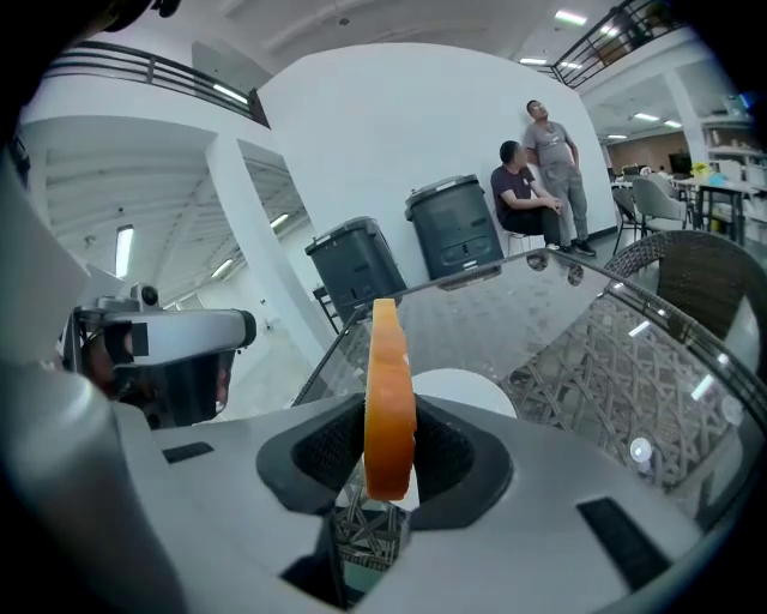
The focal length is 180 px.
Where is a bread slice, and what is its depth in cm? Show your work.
Position in the image: (391, 384)
Endpoints: (364, 400), (415, 401)
Size in pixels = √((415 − 364)² + (401 − 400)²) = 51 px
Real size ≈ 2.3 cm
Depth = focal length × real size ÷ size in pixels = 180 × 2.3 ÷ 51 = 8.1 cm
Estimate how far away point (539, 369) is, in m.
0.169
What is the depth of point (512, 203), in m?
1.224
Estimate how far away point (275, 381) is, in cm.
249.4
